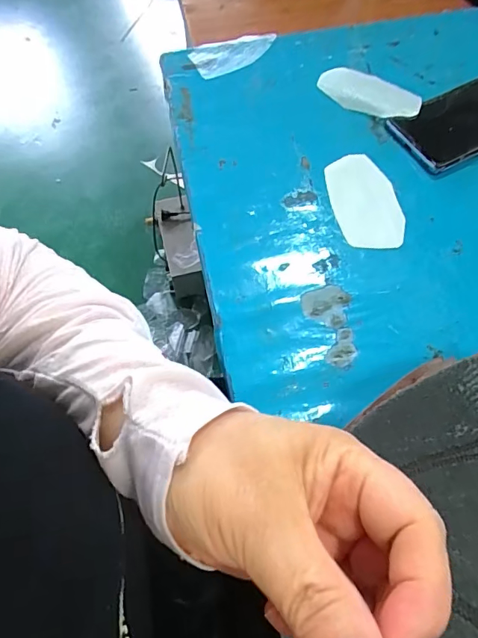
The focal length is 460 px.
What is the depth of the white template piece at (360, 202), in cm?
38.2
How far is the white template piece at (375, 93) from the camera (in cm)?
43.9
